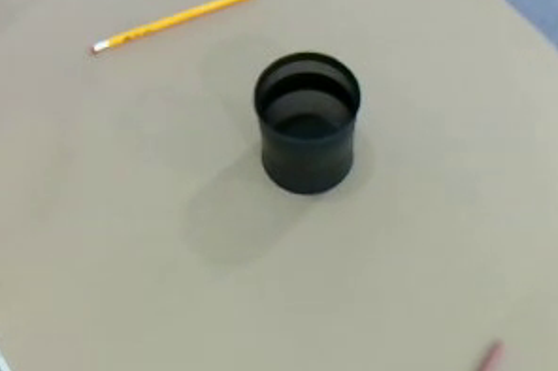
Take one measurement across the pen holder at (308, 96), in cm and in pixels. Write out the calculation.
Real size: about 11.9 cm
Edge pixels: (307, 53), (307, 193)
Apparent size = 193 - 53 = 140 px
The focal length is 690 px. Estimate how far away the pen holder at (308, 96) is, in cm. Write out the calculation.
Distance from the camera = focal length * real size / apparent size = 690 * 11.9 / 140 = 58.6 cm
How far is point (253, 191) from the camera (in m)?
0.596
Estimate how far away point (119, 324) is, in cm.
56.3
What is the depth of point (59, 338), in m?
0.561
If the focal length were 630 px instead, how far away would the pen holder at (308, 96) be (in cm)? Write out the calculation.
Distance from the camera = focal length * real size / apparent size = 630 * 11.9 / 140 = 53.5 cm
